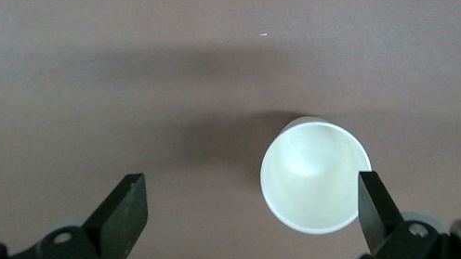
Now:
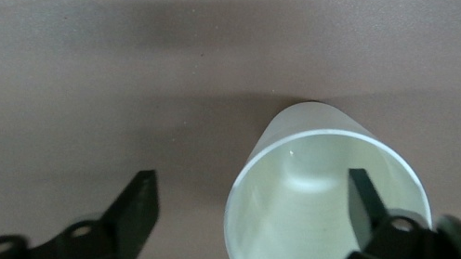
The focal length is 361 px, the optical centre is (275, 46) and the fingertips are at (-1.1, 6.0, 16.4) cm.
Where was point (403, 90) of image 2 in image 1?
[369, 110]
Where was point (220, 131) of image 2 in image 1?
[249, 135]
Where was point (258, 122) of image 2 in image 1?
[275, 129]
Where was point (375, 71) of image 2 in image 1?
[351, 97]
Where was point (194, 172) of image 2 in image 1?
[230, 163]
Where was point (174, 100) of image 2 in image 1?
[218, 115]
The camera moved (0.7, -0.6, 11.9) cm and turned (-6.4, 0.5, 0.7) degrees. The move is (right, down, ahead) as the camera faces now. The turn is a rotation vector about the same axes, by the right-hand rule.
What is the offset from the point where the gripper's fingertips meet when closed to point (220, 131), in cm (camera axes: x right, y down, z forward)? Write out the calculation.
Match in image 1: (249, 135)
Lens distortion: small
Corrected for the turn = (249, 135) rotated by (6.4, -0.5, -0.7) degrees = (247, 94)
Disparity in y = 94 - 131 = -37 px
Pixels from centre = 94 - 46 = 48 px
Depth = (focal length · move down - pixels from centre · move ahead) / disparity = (361 · (-0.6) - 48 · 11.9) / (-37) = (-216.6 - 571.2) / (-37) = -787.8 / (-37) = 21.3 cm
Right of the camera = (x - centre x) · depth / focal length = (220 - 275) · 21.3 / 361 = -3.2 cm
Down from the camera = (y - centre y) · depth / focal length = (131 - 46) · 21.3 / 361 = 5.0 cm
Offset = (right, down, depth) - fingertips = (-3.2, 5.0, 21.3) - (-1.1, 6.0, 16.4) = (-2.1, -1.0, 4.9) cm
Is that point where the fingertips would close? no
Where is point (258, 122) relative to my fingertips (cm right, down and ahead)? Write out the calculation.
Match in image 1: (275, 129)
Lens distortion: small
Corrected for the turn = (275, 129) rotated by (6.4, -0.5, -0.7) degrees = (273, 87)
Disparity in y = 87 - 122 = -35 px
Pixels from centre = 87 - 46 = 41 px
Depth = (focal length · move down - pixels from centre · move ahead) / disparity = (361 · (-0.6) - 41 · 11.9) / (-35) = (-216.6 - 487.9) / (-35) = -704.5 / (-35) = 20.1 cm
Right of the camera = (x - centre x) · depth / focal length = (258 - 275) · 20.1 / 361 = -0.9 cm
Down from the camera = (y - centre y) · depth / focal length = (122 - 46) · 20.1 / 361 = 4.2 cm
Offset = (right, down, depth) - fingertips = (-0.9, 4.2, 20.1) - (-1.1, 6.0, 16.4) = (0.2, -1.8, 3.7) cm
Is that point where the fingertips would close? no
